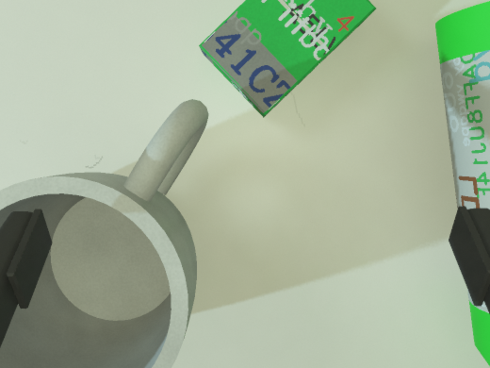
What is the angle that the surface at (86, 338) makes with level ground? Roughly 82°
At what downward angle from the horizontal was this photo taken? Roughly 86°
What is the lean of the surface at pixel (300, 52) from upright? Roughly 90°
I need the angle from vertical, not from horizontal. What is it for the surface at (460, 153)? Roughly 5°
